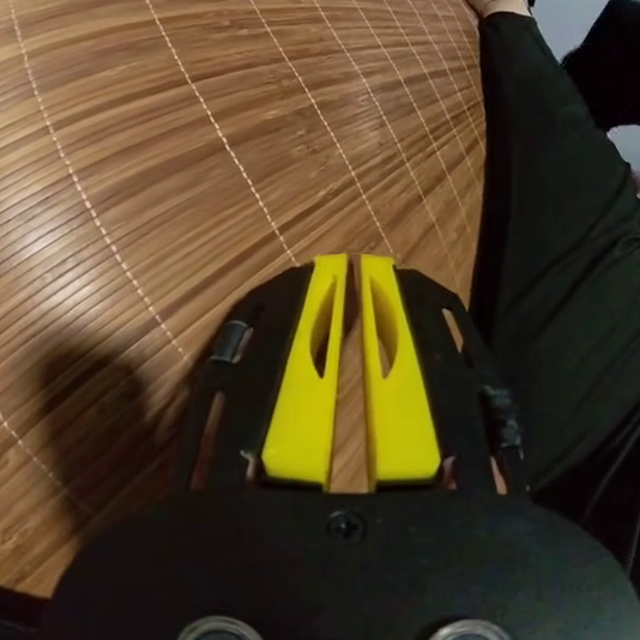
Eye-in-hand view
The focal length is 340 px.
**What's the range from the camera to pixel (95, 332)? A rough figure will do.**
Around 122 mm.

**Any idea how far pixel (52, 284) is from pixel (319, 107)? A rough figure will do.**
Around 189 mm.

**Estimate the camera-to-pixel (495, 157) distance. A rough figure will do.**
Around 353 mm.

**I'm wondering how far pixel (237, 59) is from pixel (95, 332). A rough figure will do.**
Around 168 mm.

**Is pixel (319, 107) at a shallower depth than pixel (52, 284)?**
No.

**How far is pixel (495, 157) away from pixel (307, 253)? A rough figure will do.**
Around 323 mm.

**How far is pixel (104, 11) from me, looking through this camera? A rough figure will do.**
Around 107 mm.

